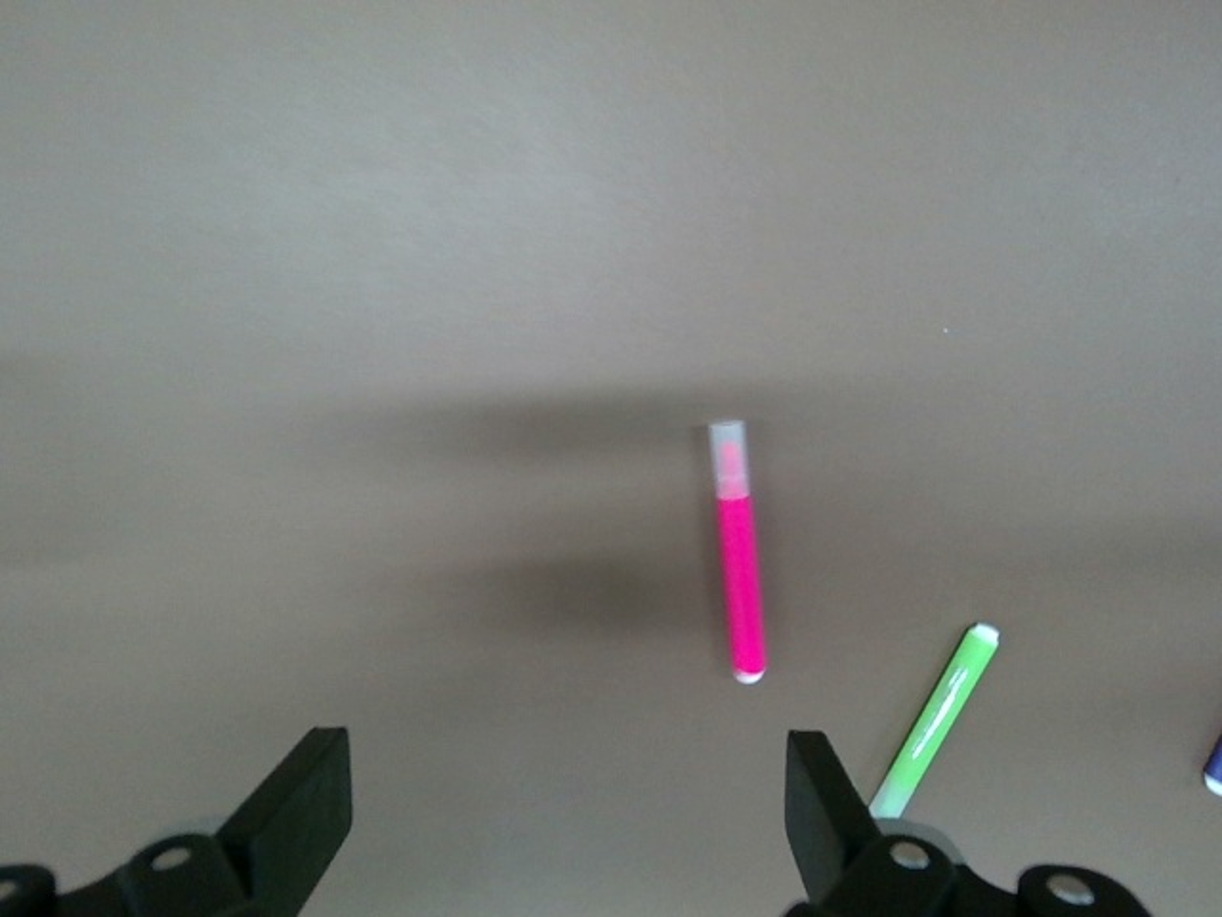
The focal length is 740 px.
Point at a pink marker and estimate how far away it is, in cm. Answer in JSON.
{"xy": [728, 438], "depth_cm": 35.2}
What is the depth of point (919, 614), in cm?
38.7
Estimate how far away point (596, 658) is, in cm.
37.3
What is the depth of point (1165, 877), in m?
0.45
